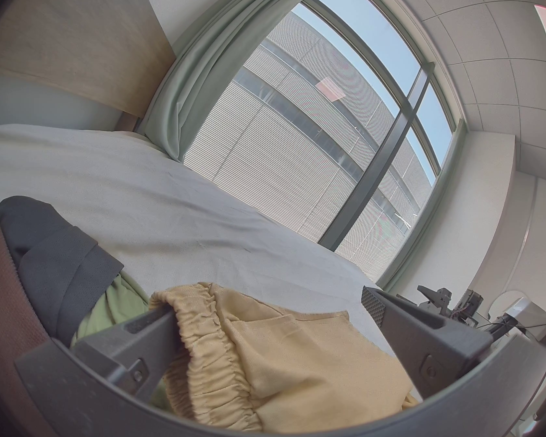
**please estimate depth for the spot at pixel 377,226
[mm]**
1518 mm.

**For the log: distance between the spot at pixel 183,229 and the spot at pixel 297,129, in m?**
1.040 m.

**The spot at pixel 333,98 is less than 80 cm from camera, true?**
No.

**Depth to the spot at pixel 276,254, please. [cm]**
55.3 cm.

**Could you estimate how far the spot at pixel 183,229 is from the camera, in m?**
0.326 m.

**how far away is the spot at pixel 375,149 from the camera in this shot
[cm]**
132.1 cm.

